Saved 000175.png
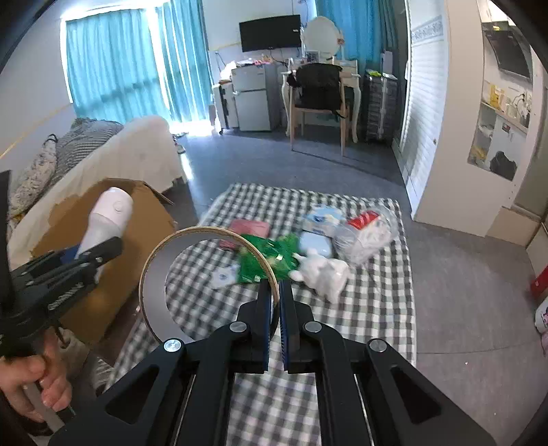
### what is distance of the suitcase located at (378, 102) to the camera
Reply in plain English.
About 1.532m.

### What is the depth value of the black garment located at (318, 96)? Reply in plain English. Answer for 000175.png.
That's 1.321m.

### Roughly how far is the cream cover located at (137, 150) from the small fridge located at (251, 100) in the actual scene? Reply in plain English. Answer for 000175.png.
Estimated: 1.466m.

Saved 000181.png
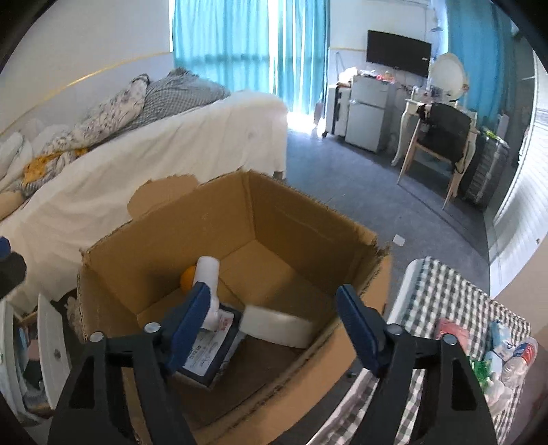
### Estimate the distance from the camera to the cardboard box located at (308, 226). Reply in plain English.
Its depth is about 0.269m.

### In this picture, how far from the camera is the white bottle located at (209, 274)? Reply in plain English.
Estimated at 0.259m.

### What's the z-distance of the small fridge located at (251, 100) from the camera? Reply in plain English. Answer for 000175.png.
Estimated at 1.996m.

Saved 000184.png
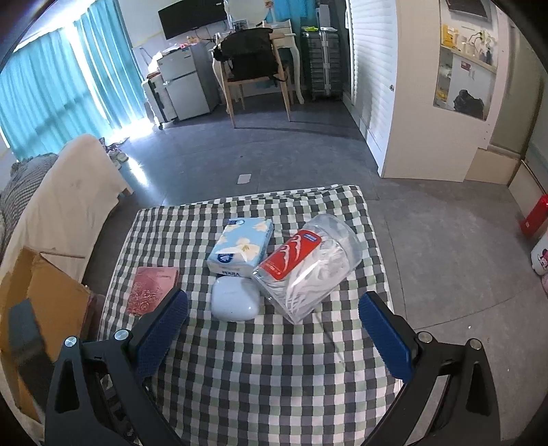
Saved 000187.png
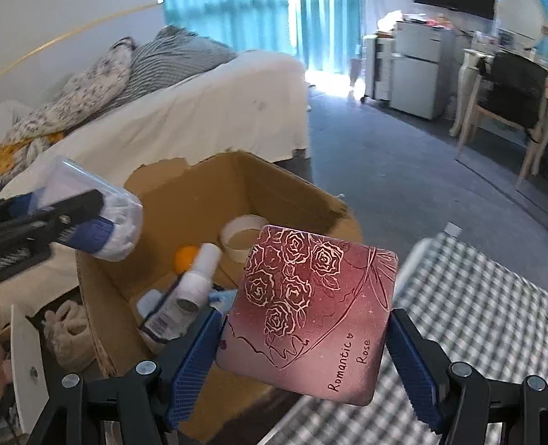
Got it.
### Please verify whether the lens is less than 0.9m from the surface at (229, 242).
Yes.

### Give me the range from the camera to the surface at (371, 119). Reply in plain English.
The depth is 2.033m.

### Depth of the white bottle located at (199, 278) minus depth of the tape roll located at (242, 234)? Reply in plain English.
Just about -0.134m.

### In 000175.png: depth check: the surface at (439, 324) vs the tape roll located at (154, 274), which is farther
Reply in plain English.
That's the surface at (439, 324).

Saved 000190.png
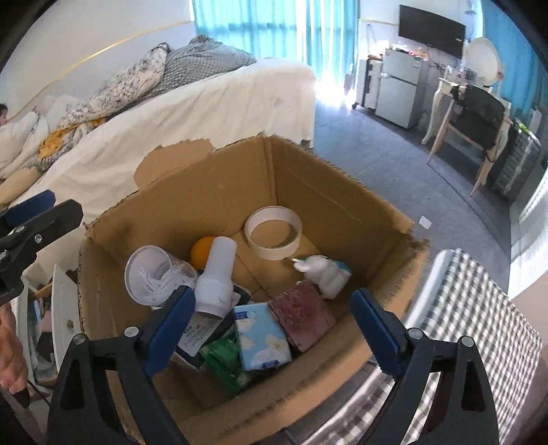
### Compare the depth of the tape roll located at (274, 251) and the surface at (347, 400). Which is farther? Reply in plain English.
It's the tape roll located at (274, 251).

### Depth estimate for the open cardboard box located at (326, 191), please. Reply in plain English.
Depth: 0.232m.

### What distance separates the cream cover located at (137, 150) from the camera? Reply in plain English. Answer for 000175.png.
1.046m or so.

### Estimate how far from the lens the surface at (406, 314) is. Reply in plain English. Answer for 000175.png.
Around 0.218m.

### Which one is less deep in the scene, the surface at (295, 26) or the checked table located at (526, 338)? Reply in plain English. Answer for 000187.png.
Looks like the checked table located at (526, 338).

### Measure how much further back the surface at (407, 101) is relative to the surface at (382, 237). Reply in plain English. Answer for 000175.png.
Depth difference is 0.900m.

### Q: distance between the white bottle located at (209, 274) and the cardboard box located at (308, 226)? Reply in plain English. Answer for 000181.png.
Around 0.142m.

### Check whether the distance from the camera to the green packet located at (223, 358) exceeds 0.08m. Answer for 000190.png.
Yes.

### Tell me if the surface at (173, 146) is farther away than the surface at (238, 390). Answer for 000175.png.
Yes.

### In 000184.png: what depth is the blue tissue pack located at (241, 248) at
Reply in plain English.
It's 0.205m away.

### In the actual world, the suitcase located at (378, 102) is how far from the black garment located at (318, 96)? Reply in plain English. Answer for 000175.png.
The distance is about 0.707m.

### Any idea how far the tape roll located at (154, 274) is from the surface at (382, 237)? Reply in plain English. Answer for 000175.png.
~0.282m

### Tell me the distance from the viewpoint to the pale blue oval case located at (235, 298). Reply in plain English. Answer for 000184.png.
The camera is 0.191m from the pale blue oval case located at (235, 298).

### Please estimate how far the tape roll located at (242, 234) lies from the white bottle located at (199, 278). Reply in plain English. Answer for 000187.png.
It comes to 0.150m.

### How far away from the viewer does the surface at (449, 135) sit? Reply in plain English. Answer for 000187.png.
1.757m or so.

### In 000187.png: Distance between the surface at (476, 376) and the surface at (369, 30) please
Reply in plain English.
3.019m

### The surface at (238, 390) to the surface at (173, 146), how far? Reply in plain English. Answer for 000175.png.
Just about 1.532m.

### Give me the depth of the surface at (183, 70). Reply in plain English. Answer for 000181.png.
The surface at (183, 70) sits about 1.077m away.

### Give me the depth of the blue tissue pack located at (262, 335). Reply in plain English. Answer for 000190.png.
I'd estimate 0.202m.

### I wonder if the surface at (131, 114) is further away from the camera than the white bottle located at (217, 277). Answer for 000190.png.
Yes.

